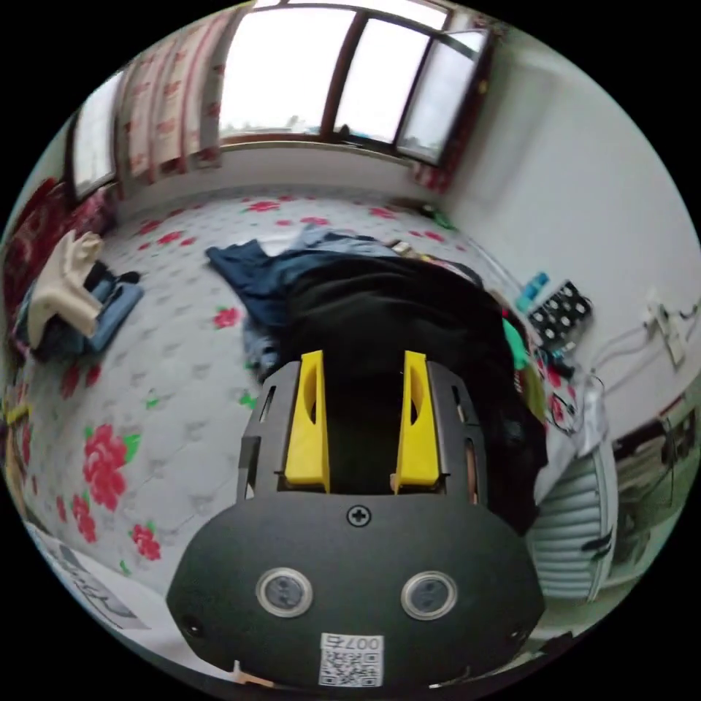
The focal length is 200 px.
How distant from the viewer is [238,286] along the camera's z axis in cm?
55.5

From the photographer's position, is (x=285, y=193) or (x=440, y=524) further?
(x=285, y=193)

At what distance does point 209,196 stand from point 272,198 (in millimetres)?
499

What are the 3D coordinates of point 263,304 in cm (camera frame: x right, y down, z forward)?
(-20.9, -12.9, 45.3)

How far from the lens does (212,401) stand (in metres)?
0.367

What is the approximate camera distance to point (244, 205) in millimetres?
945

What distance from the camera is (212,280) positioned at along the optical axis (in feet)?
1.847

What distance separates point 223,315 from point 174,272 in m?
0.367

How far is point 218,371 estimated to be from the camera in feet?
1.352

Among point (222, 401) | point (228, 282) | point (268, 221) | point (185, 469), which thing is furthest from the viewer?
point (268, 221)

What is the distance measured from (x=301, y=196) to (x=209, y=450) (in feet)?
5.133

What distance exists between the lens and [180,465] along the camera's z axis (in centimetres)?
26.8

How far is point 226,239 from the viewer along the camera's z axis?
709 mm

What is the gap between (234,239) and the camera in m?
0.714

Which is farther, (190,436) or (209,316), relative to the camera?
(209,316)

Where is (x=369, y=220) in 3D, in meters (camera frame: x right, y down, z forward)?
(0.106, -0.857, 1.111)

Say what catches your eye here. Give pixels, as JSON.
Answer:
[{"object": "sweater", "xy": [69, 281]}, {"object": "white wall", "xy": [584, 182]}, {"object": "window", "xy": [328, 73]}]

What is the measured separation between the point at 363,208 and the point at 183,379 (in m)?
1.469
